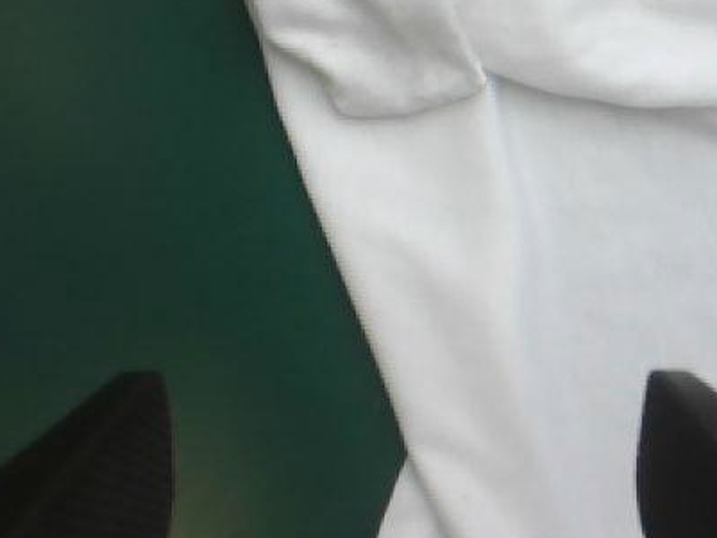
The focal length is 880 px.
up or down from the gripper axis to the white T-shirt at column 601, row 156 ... Down
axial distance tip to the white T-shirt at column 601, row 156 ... 0.201 m
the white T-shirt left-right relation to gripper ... Right
